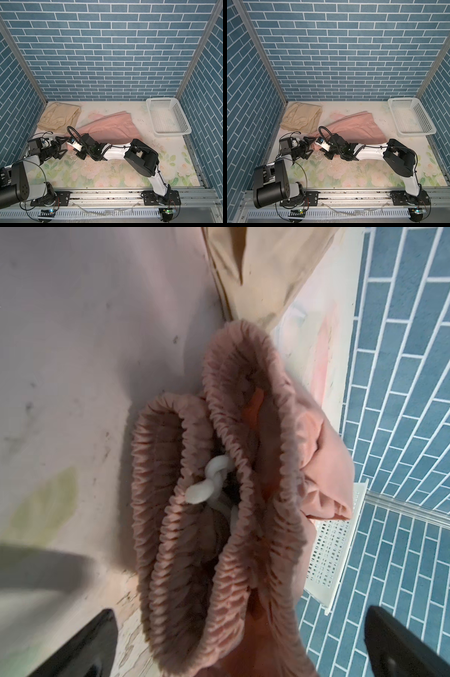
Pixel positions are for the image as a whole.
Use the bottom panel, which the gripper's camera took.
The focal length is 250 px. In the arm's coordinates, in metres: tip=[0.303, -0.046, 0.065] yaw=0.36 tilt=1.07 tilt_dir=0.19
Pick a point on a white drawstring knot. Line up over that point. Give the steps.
White drawstring knot: pixel (208, 480)
Going straight down, the gripper lands at: (232, 614)
Gap right in the image ~ 0.016 m (as if seen from straight overhead; perspective puts the point's pixel left of the landing spot)
Gap up in the image ~ 0.041 m
Image right, in the arm's axes = (cos(yaw), sin(yaw)) = (cos(0.36), sin(0.36)) = (0.936, 0.352)
Image up, in the arm's axes = (-sin(yaw), cos(yaw)) = (-0.352, 0.936)
Move = gap right * image right + gap up * image up = 0.016 * (0.936, 0.352) + 0.041 * (-0.352, 0.936) = (0.001, 0.044) m
Goal = tip + move = (0.303, -0.046) + (0.001, 0.044) = (0.304, -0.002) m
Length of the move = sqrt(0.001**2 + 0.044**2) = 0.044 m
Lined up before the move (within 0.02 m)? 0.044 >= 0.02, so no
